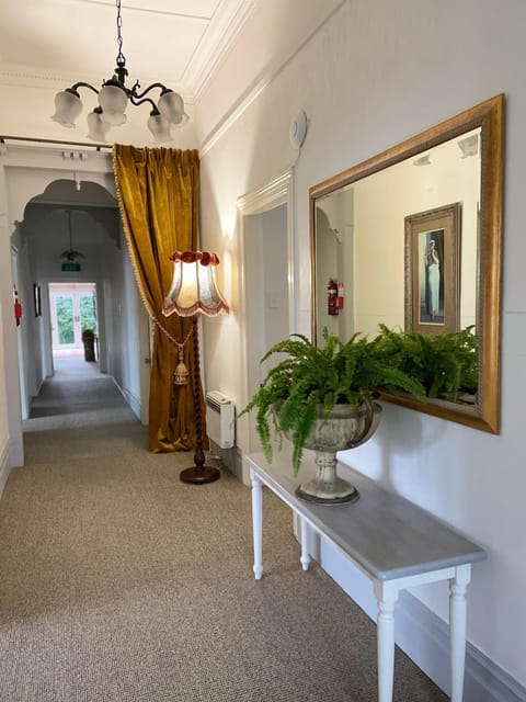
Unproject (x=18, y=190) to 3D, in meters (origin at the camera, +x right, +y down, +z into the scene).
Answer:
(-2.06, -1.35, 4.21)

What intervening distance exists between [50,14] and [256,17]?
1343 millimetres

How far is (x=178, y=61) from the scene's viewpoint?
3.89 meters

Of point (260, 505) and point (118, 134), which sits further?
point (118, 134)

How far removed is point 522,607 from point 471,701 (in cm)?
45

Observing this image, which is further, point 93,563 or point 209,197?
point 209,197

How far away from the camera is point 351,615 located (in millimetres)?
2191

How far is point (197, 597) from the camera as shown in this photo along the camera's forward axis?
237 cm

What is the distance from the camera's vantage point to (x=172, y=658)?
1.96 meters

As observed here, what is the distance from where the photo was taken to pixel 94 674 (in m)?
1.89

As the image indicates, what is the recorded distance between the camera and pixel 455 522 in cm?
163

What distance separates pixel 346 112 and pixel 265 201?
104 cm

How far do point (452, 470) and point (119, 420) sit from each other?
201 inches

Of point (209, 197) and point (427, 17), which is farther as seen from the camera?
point (209, 197)

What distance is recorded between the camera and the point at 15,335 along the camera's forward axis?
14.1ft

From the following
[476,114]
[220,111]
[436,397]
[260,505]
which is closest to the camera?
[476,114]

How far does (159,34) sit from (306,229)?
2045mm

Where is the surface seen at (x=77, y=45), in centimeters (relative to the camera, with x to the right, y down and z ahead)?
(-133, -219, 358)

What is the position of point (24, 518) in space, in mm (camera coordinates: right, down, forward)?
(-1580, 1108, 3318)

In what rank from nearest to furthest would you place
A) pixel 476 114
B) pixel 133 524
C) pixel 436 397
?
pixel 476 114 → pixel 436 397 → pixel 133 524

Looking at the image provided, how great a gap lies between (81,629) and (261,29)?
324 cm

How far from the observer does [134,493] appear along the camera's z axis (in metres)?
3.72

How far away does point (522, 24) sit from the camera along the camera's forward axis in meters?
1.28
